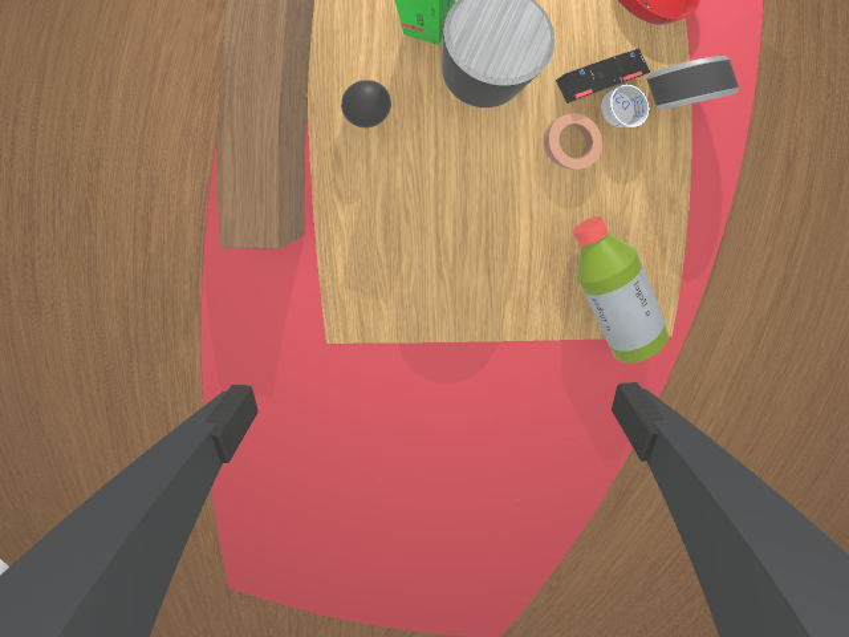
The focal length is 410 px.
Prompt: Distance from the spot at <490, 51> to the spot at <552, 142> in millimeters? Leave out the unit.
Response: 124

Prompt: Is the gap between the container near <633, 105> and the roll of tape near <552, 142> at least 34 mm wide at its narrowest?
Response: No

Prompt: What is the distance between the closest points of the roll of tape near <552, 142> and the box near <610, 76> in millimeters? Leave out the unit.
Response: 11

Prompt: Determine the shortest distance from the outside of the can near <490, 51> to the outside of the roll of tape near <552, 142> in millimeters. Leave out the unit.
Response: 41

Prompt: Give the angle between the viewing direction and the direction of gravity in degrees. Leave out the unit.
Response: 20

